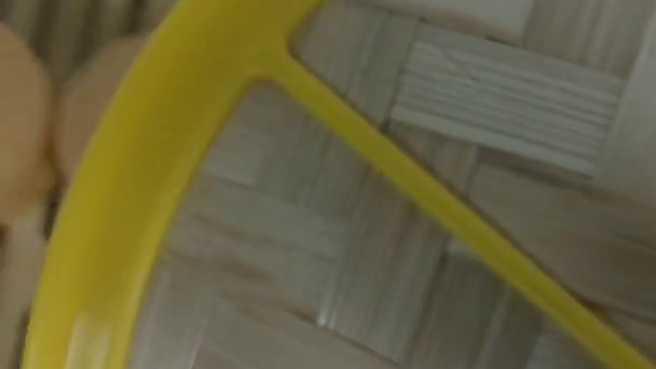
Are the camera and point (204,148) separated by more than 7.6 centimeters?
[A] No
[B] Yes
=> [B]
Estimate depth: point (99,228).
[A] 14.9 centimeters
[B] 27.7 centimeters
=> [A]
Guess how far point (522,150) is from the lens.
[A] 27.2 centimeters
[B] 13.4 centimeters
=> [B]
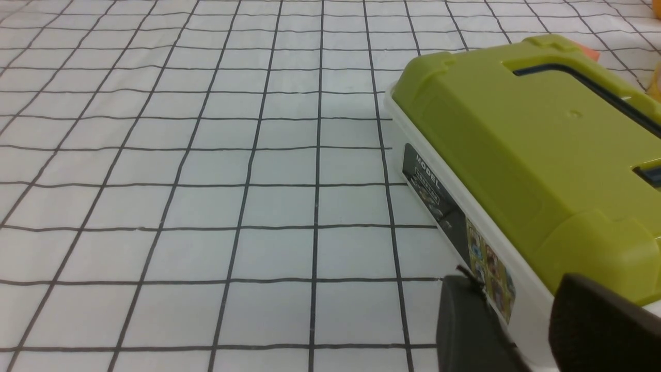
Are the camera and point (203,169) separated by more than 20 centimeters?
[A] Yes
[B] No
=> [A]
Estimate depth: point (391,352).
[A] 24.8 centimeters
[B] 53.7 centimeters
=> [A]
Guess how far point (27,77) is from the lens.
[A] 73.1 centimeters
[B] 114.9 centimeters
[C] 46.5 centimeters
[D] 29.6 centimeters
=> [C]
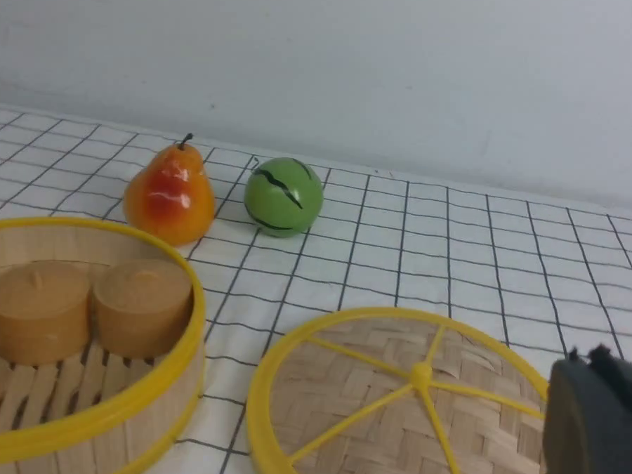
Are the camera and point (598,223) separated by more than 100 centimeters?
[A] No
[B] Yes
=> [A]
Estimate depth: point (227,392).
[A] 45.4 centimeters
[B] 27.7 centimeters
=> [A]
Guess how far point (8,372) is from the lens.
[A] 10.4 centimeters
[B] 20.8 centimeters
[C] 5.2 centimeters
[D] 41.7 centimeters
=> [D]
